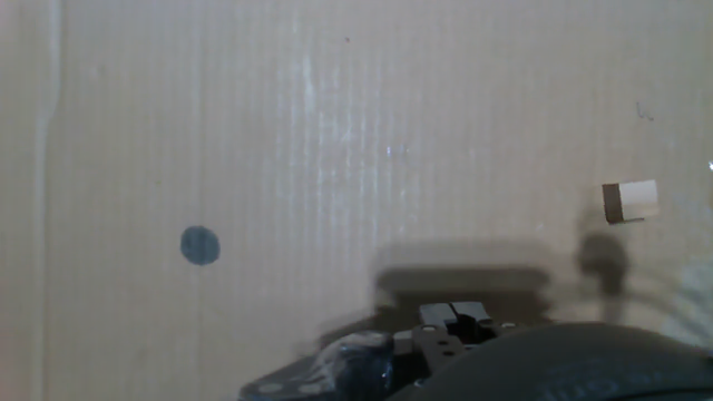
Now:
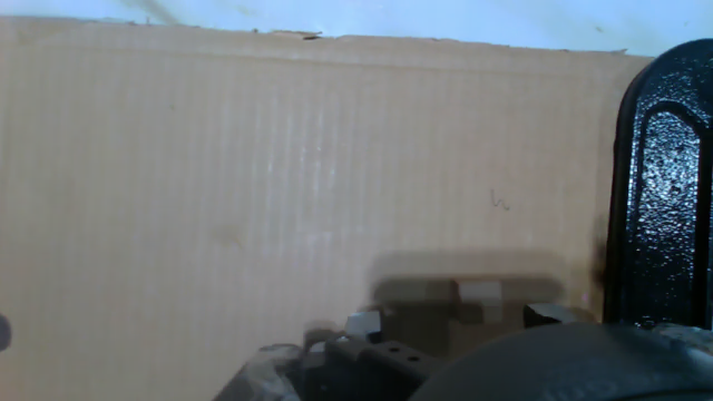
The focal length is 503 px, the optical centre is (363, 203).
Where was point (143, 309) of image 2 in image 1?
[322, 224]
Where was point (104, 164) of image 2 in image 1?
[275, 99]
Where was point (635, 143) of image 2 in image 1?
out of view
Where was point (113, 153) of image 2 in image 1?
[282, 88]
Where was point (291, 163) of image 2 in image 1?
[439, 83]
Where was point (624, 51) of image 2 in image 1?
out of view
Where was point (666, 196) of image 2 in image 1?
out of view
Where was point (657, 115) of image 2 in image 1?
out of view
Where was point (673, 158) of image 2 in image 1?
out of view
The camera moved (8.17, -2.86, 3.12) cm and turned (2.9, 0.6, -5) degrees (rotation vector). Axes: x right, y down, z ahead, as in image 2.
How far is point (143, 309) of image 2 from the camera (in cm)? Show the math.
In image 1: (322, 224)
Lens distortion: small
With the camera's turn undone = (322, 224) rotated by (-2.9, -0.6, 5) degrees = (314, 246)
Disparity in x = 314 − 143 = 171 px
Pixels from centre = 314 − 363 = -49 px
Depth = (focal length × move right − pixels from centre × move ahead) ÷ disparity = (503 × 8.17 − (-49) × 3.12) ÷ 171 = (4109.51 − (-152.88)) ÷ 171 = 4262.39 ÷ 171 = 24.9 cm
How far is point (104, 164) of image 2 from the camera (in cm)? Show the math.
In image 1: (275, 99)
Lens distortion: small
With the camera's turn undone = (275, 99) rotated by (-2.9, -0.6, 5) degrees = (279, 118)
Disparity in x = 279 − 104 = 175 px
Pixels from centre = 279 − 363 = -84 px
Depth = (focal length × move right − pixels from centre × move ahead) ÷ disparity = (503 × 8.17 − (-84) × 3.12) ÷ 175 = (4109.51 − (-262.08)) ÷ 175 = 4371.59 ÷ 175 = 25.0 cm
